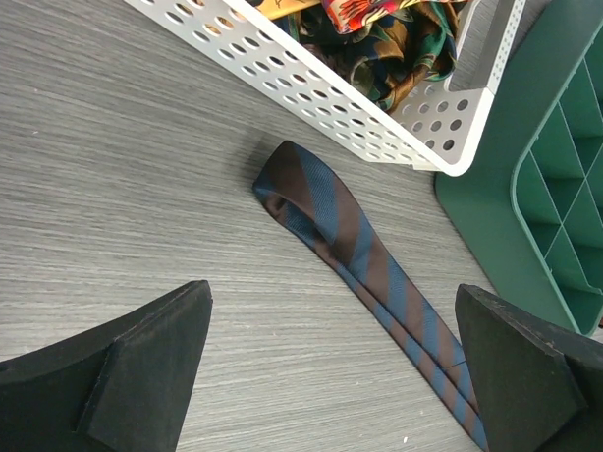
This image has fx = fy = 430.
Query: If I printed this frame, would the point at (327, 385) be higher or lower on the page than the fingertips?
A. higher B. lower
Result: B
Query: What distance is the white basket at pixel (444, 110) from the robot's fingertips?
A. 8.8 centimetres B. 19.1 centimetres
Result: B
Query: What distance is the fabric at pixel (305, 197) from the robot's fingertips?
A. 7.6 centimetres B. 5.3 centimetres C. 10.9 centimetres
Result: C
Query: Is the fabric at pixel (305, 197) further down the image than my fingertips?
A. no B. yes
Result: A
